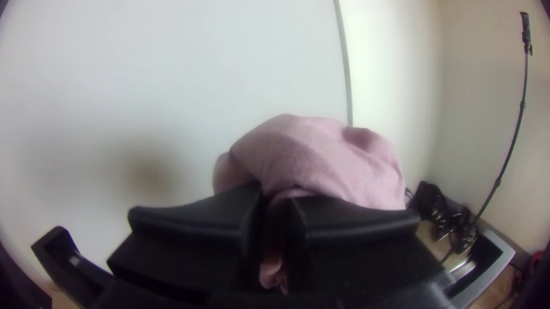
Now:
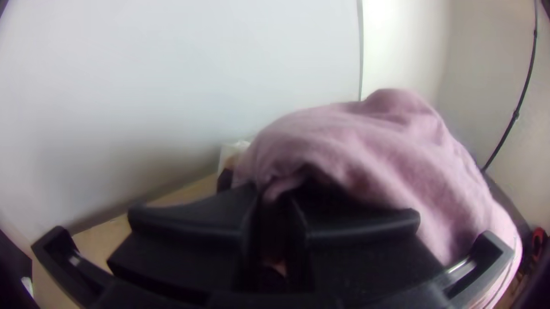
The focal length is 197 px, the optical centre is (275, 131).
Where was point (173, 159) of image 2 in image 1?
hidden
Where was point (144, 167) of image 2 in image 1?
hidden
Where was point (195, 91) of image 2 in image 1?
hidden
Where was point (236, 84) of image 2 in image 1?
hidden
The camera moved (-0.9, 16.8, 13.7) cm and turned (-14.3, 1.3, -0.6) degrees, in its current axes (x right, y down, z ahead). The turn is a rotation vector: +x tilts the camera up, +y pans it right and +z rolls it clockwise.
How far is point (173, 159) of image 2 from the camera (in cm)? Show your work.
In image 1: hidden, so can't triangulate
Estimated depth ≈ 45.3 cm
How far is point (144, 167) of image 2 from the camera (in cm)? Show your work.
In image 1: hidden, so can't triangulate
Estimated depth ≈ 42.0 cm
